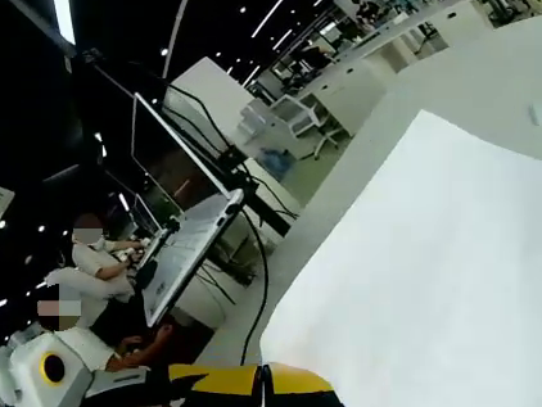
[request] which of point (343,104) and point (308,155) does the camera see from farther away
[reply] Point (308,155)
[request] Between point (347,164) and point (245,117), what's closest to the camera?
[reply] Point (347,164)
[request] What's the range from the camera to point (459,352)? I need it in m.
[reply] 0.13 m
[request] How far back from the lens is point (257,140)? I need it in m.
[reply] 4.12 m
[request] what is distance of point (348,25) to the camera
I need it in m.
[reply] 4.14 m
